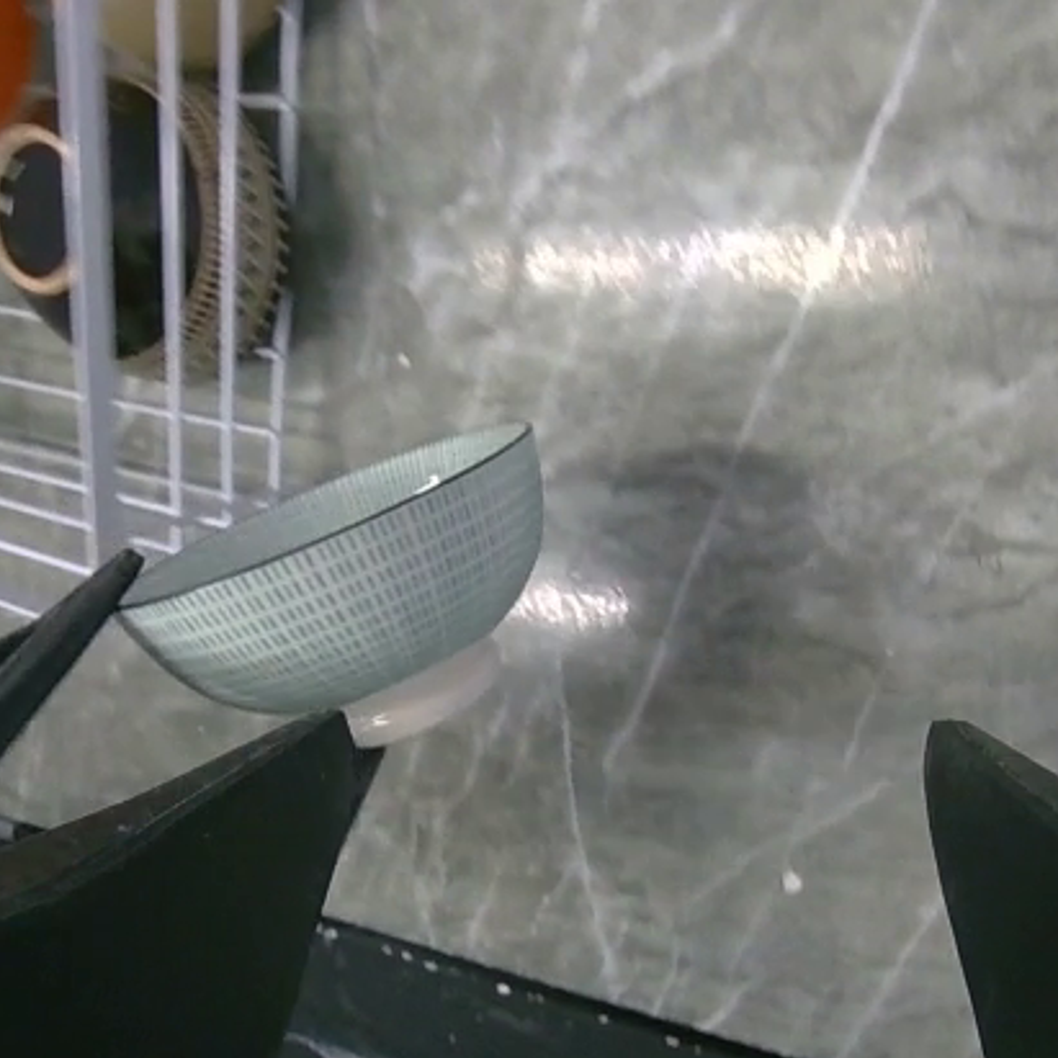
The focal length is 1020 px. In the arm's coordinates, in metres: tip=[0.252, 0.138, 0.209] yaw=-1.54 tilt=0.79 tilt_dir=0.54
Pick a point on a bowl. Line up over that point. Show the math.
Bowl: pixel (359, 598)
Where the gripper would land: (930, 555)
Offset right in the picture: about -0.079 m
Offset up in the picture: about 0.009 m (measured parallel to the ground, though from here the point appears below the landing spot)
Picture right, in the arm's axes = (cos(yaw), sin(yaw)) = (cos(-1.54), sin(-1.54)) = (0.031, -1.000)
Picture up, in the arm's axes = (-sin(yaw), cos(yaw)) = (1.000, 0.031)
Move = offset right * picture right + offset up * picture up = -0.079 * (0.031, -1.000) + 0.009 * (1.000, 0.031) = (0.007, 0.079) m
Goal = tip + move = (0.252, 0.138) + (0.007, 0.079) = (0.259, 0.217) m
Distance to move = sqrt(0.007^2 + 0.079^2) = 0.079 m
Lined up to begin with (within 0.02 m)? 0.079 >= 0.02, so no
